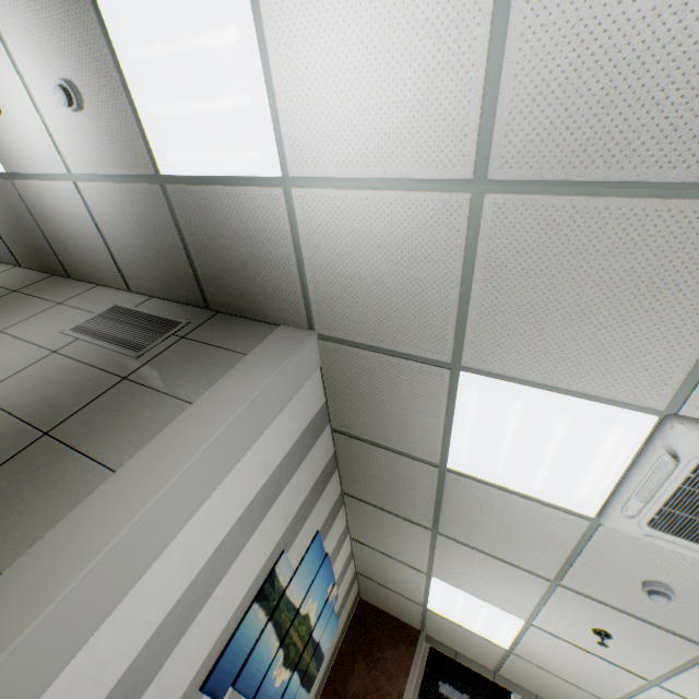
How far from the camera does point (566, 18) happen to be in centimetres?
110

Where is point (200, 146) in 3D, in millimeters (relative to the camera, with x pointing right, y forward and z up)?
(-853, 1999, 1159)

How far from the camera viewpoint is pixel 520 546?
2805 mm

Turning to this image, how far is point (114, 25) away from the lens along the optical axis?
181 centimetres

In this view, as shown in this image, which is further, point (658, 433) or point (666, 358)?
point (658, 433)

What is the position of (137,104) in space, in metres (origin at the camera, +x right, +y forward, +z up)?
(-1.23, 2.03, 1.42)

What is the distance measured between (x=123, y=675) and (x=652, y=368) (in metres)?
2.79

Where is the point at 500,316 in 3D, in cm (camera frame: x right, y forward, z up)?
(76, 177, 17)

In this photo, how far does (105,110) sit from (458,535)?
4.13 metres

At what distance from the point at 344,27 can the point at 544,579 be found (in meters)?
3.91

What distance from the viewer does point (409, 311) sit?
2.00 m

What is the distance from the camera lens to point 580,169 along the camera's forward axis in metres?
1.30

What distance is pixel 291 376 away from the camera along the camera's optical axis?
7.49 feet

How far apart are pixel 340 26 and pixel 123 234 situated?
2309 mm

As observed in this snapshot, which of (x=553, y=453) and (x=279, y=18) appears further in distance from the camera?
(x=553, y=453)

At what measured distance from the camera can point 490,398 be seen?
2.09 meters

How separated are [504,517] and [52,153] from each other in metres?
4.40

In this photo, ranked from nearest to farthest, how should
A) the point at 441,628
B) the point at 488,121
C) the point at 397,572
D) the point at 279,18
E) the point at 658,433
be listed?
1. the point at 488,121
2. the point at 279,18
3. the point at 658,433
4. the point at 397,572
5. the point at 441,628

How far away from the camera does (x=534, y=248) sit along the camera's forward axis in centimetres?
152

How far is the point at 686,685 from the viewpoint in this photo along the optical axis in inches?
113

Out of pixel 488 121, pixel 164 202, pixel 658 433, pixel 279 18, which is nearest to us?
pixel 488 121

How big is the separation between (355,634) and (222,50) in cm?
659

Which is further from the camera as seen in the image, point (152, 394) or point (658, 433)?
point (152, 394)
